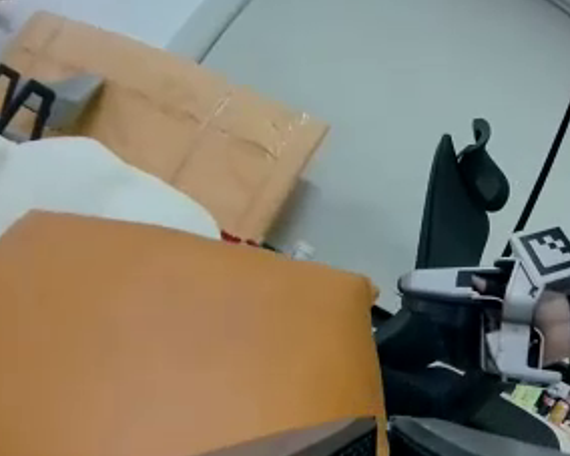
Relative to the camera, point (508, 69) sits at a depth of 115.6cm.
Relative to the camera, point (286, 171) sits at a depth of 107.1cm.
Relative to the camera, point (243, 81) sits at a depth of 143.1cm.
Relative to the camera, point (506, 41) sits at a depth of 117.4cm.
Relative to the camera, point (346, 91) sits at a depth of 131.4cm.
